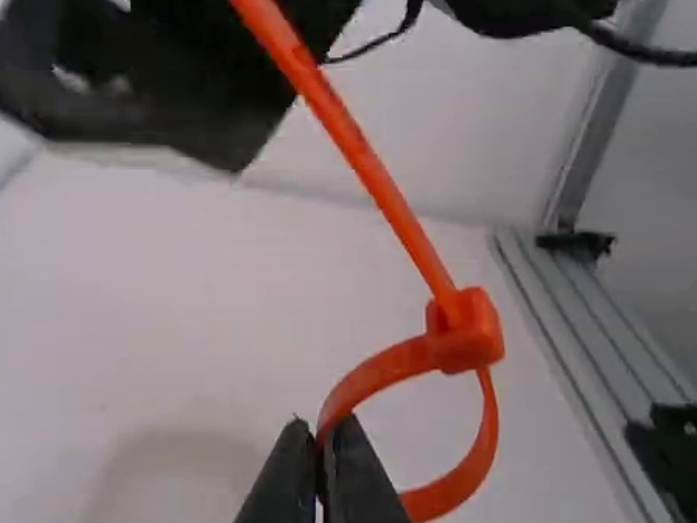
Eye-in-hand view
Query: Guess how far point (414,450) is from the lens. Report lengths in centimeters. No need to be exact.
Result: 52
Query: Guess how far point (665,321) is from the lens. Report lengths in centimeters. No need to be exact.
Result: 102
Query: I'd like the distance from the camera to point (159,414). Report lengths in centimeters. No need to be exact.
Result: 49
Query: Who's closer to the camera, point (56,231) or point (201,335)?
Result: point (201,335)
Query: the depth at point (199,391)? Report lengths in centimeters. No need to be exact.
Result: 52
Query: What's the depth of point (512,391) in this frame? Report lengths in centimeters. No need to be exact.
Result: 62
